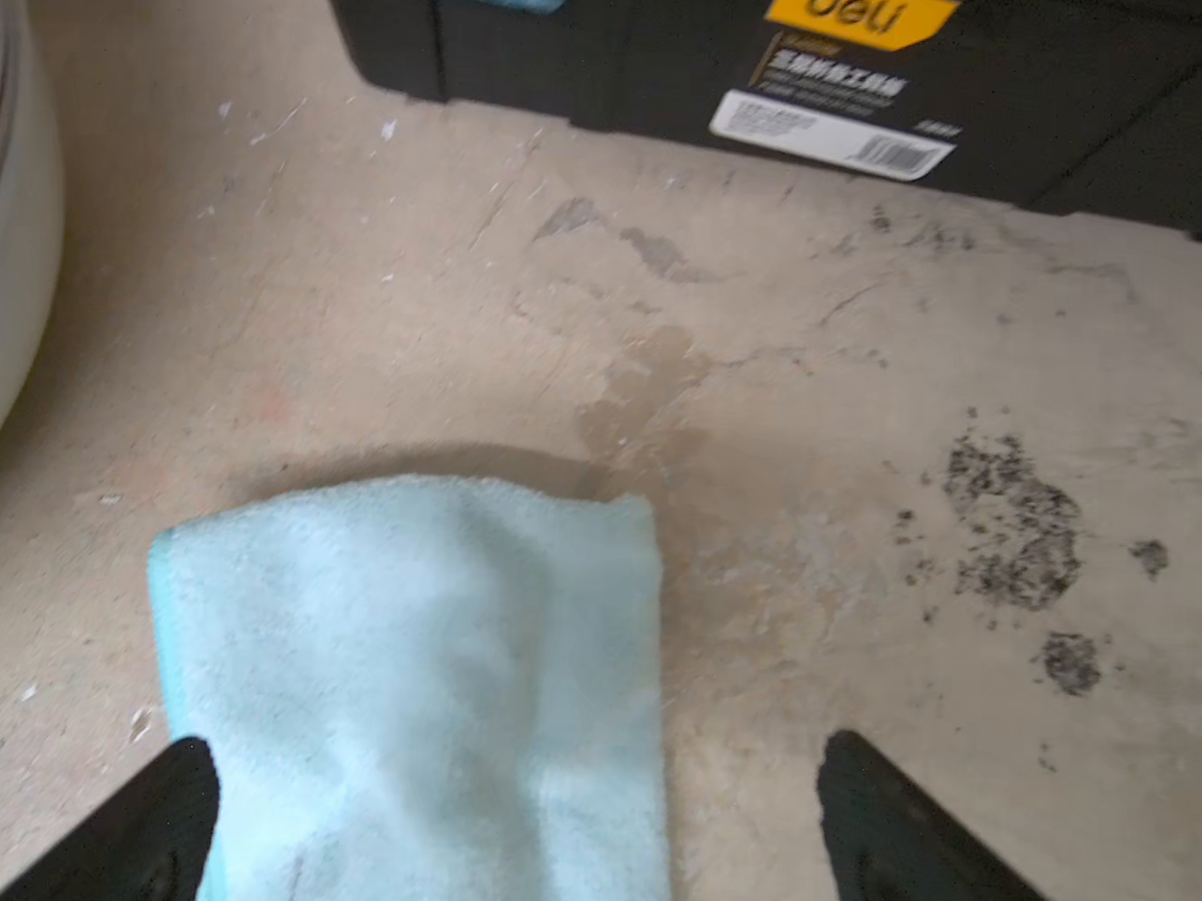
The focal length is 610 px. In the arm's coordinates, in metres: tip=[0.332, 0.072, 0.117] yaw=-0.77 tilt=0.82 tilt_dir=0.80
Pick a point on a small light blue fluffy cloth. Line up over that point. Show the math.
Small light blue fluffy cloth: at (409, 633)
Where the gripper would land: (512, 723)
Gap right in the image ~ -0.029 m
Gap up in the image ~ 0.022 m
Image right, in the arm's axes = (cos(yaw), sin(yaw)) = (cos(-0.77), sin(-0.77)) = (0.718, -0.696)
Image up, in the arm's axes = (-sin(yaw), cos(yaw)) = (0.696, 0.718)
Move = gap right * image right + gap up * image up = -0.029 * (0.718, -0.696) + 0.022 * (0.696, 0.718) = (-0.006, 0.036) m
Target = tip + move = (0.332, 0.072) + (-0.006, 0.036) = (0.326, 0.108) m
Length of the move = sqrt((-0.006)**2 + 0.036**2) = 0.036 m
Lined up before moving (within 0.02 m)? 0.036 >= 0.02, so no
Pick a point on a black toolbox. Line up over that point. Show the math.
Black toolbox: at (1046, 42)
Where the gripper would land: (512, 723)
Gap right in the image ~ 0.158 m
Gap up in the image ~ 0.178 m
Image right, in the arm's axes = (cos(yaw), sin(yaw)) = (cos(-0.77), sin(-0.77)) = (0.718, -0.696)
Image up, in the arm's axes = (-sin(yaw), cos(yaw)) = (0.696, 0.718)
Move = gap right * image right + gap up * image up = 0.158 * (0.718, -0.696) + 0.178 * (0.696, 0.718) = (0.237, 0.018) m
Target = tip + move = (0.332, 0.072) + (0.237, 0.018) = (0.569, 0.090) m
Length of the move = sqrt(0.237**2 + 0.018**2) = 0.238 m
Lined up before moving (within 0.02 m)? 0.238 >= 0.02, so no
